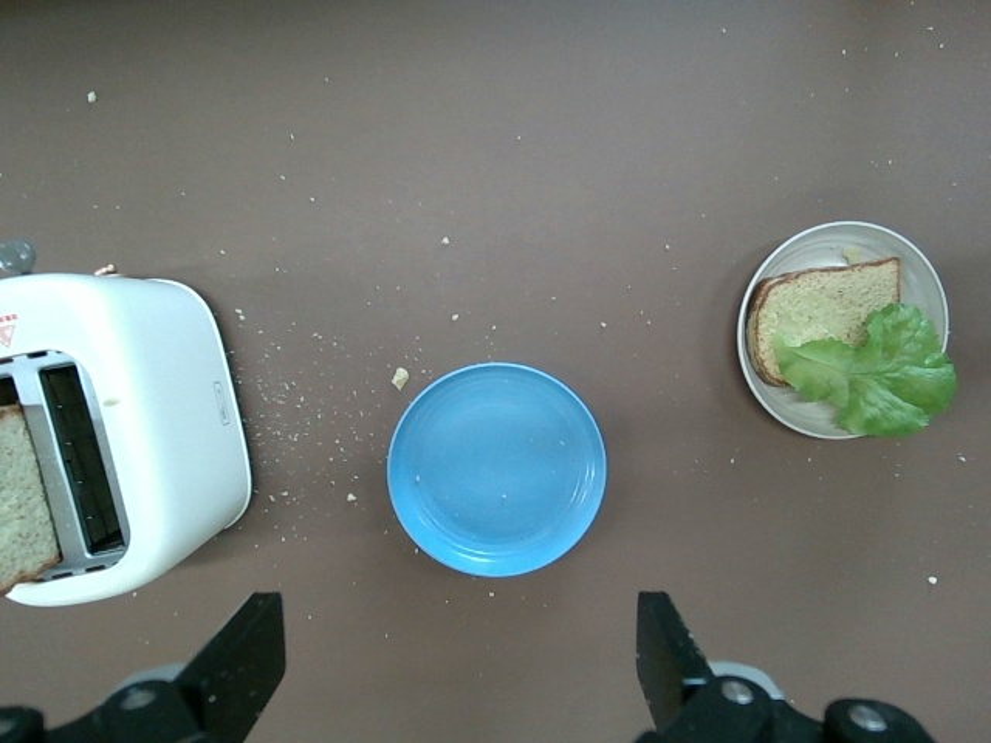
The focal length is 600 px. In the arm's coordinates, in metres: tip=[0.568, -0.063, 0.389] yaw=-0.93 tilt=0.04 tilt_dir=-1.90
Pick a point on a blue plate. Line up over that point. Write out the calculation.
Blue plate: at (497, 452)
Spot straight below the gripper: (479, 394)
Error right in the image ≈ 0.016 m
Error up in the image ≈ -0.056 m
Image right, in the arm's axes = (cos(yaw), sin(yaw)) = (cos(-0.93), sin(-0.93)) = (0.598, -0.802)
Image up, in the arm's axes = (-sin(yaw), cos(yaw)) = (0.802, 0.598)
Move = error right × image right + error up × image up = 0.016 × (0.598, -0.802) + (-0.056) × (0.802, 0.598) = (-0.035, -0.046) m
New position = tip + move = (0.568, -0.063) + (-0.035, -0.046) = (0.533, -0.109) m
Length of the move = √((-0.035)² + (-0.046)²) = 0.058 m
Lined up already (within 0.02 m)? 0.058 ≥ 0.02, so no
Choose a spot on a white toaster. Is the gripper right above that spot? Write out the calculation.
White toaster: at (115, 362)
Spot straight below the gripper: (479, 394)
Error right in the image ≈ -0.234 m
Error up in the image ≈ 0.048 m
Image right, in the arm's axes = (cos(yaw), sin(yaw)) = (cos(-0.93), sin(-0.93)) = (0.598, -0.802)
Image up, in the arm's axes = (-sin(yaw), cos(yaw)) = (0.802, 0.598)
Move = error right × image right + error up × image up = -0.234 × (0.598, -0.802) + 0.048 × (0.802, 0.598) = (-0.101, 0.216) m
New position = tip + move = (0.568, -0.063) + (-0.101, 0.216) = (0.467, 0.153) m
Length of the move = √((-0.101)² + 0.216²) = 0.238 m
Lined up (within 0.02 m)? 0.238 ≥ 0.02, so no
